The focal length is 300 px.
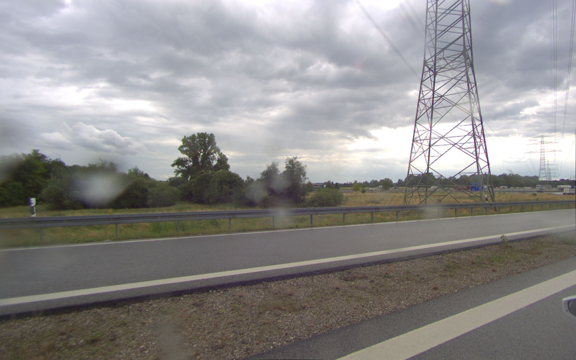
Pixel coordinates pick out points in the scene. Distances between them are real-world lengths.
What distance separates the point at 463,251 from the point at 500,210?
1850 cm

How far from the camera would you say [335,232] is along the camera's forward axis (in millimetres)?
10251

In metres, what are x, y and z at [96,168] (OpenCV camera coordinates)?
(-46.70, -3.08, 71.11)

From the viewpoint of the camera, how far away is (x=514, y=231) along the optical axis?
33.1ft

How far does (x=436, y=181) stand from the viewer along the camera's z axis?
40.6 m

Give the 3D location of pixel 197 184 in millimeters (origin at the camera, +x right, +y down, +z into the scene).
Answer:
(-23435, 700, 74350)

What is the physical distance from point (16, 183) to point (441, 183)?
295 ft

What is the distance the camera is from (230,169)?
7232cm

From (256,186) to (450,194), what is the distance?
37.3 metres

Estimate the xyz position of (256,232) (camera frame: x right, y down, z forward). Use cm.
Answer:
(-134, 197, 1195)

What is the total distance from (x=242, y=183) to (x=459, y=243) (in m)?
66.4

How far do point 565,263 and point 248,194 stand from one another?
58.5 m

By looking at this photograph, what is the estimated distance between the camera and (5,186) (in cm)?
6705

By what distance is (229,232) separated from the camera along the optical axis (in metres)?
10.7

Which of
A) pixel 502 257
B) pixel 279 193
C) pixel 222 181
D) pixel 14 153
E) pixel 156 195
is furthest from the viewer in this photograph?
pixel 14 153

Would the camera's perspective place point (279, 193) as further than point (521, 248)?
Yes

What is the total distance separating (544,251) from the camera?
7.05m

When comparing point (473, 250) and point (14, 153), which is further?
point (14, 153)

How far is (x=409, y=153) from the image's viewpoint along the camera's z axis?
1712 inches

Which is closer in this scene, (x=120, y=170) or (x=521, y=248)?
(x=521, y=248)

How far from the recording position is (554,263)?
5.73m

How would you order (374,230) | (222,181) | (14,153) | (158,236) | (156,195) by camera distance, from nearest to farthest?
(158,236)
(374,230)
(156,195)
(222,181)
(14,153)

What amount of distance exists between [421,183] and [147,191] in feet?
170
